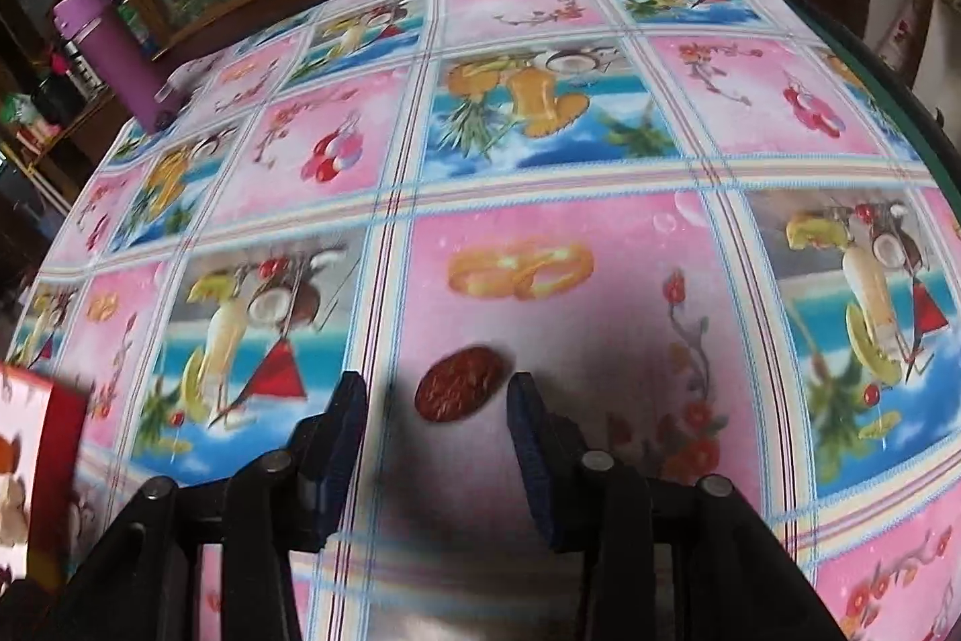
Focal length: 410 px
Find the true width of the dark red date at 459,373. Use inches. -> Around 0.8 in
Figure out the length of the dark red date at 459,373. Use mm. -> Around 33 mm
